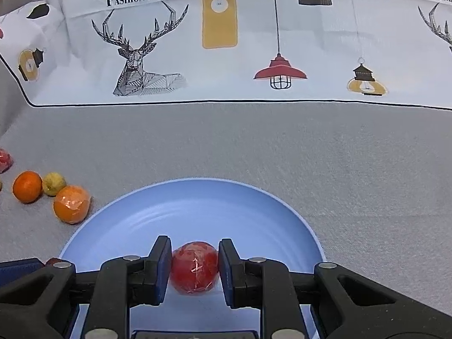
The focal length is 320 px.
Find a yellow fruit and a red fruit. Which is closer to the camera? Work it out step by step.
Yellow fruit: at (53, 182), depth ~ 32.5 cm
Red fruit: at (194, 270), depth ~ 15.0 cm
Compare the depths: 15.0 < 32.5
Answer: red fruit
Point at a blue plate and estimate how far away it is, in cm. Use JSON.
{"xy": [211, 211], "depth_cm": 27.5}
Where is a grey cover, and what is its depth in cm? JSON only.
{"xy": [422, 201], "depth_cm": 25.2}
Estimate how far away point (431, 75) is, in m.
0.403
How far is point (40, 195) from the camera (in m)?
0.337
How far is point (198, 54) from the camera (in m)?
0.511
